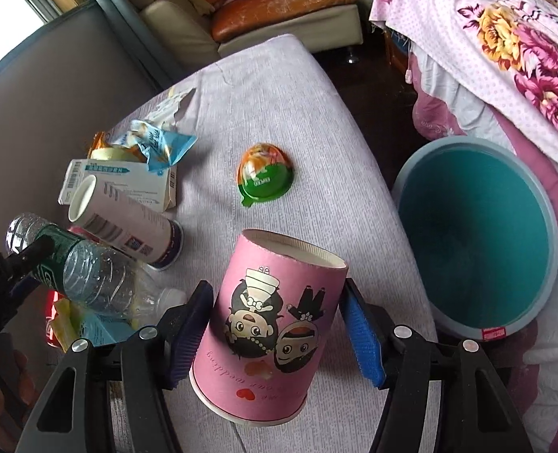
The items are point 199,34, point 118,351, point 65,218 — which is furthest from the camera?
point 199,34

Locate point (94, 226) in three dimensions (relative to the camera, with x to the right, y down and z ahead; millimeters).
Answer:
(-144, 0, 155)

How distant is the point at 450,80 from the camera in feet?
1.135

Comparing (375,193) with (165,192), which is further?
(165,192)

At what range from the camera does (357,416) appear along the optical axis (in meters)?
0.127

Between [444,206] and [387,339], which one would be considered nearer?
[387,339]

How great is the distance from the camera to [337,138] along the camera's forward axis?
221 millimetres

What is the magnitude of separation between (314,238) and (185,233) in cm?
13.0

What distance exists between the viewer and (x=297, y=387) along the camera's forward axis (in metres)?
0.096

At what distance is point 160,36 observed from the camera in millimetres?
710

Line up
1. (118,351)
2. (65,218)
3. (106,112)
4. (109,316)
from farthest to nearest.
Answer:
(106,112)
(65,218)
(109,316)
(118,351)

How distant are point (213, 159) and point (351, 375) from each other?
24.8 cm

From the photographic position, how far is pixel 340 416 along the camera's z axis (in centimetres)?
13.1

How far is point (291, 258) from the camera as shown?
0.296ft

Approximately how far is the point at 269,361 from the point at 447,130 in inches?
24.44

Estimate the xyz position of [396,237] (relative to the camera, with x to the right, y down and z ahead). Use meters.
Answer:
(0.087, 0.009, 0.169)

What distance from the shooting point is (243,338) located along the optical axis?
0.300ft

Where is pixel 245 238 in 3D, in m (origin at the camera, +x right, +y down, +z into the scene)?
(-0.014, 0.005, 0.103)

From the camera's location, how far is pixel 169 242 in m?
0.224

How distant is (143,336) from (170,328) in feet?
0.035

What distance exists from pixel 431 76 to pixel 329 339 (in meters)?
0.553

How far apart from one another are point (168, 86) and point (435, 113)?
1.069m

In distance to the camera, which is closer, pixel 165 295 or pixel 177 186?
pixel 165 295
